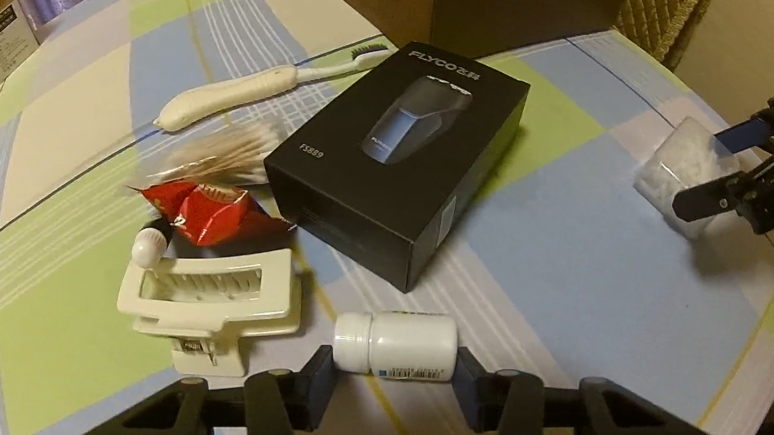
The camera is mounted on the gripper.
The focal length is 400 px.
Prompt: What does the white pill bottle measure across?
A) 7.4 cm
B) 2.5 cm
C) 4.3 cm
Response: B

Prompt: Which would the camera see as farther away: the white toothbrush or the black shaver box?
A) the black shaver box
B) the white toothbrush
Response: B

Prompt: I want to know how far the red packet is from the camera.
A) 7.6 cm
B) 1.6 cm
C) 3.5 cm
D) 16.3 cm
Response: D

